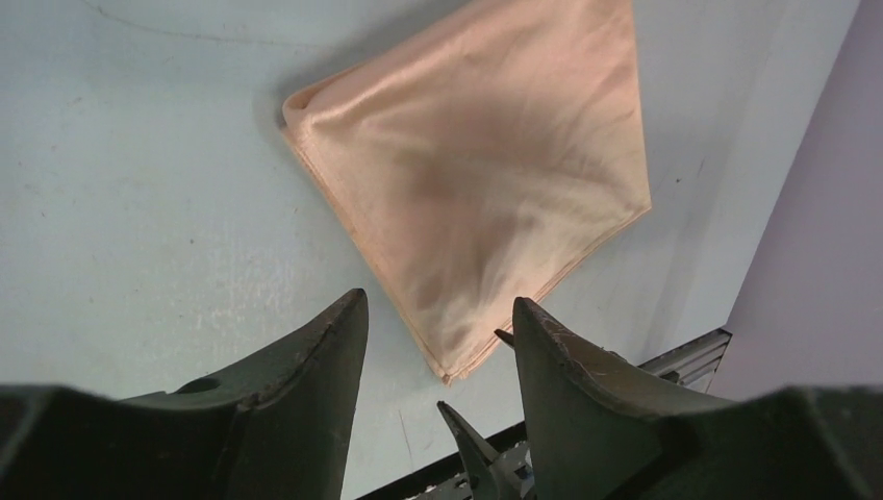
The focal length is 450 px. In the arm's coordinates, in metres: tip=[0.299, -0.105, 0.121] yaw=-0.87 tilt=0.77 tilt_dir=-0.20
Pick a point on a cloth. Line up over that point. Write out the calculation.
Cloth: pixel (468, 141)
Where the gripper would land: (308, 215)
Error right in the image ≈ 0.106 m
Error up in the image ≈ 0.025 m
Image right, in the arm's axes = (cos(yaw), sin(yaw)) = (cos(-0.87), sin(-0.87)) = (0.645, -0.764)
Image up, in the arm's axes = (-sin(yaw), cos(yaw)) = (0.764, 0.645)
Move = error right × image right + error up × image up = 0.106 × (0.645, -0.764) + 0.025 × (0.764, 0.645) = (0.087, -0.065) m
Goal = tip + move = (0.299, -0.105) + (0.087, -0.065) = (0.386, -0.170) m
Distance to move = √(0.087² + (-0.065)²) = 0.109 m
Lined up before the move (within 0.02 m)? 0.109 ≥ 0.02, so no
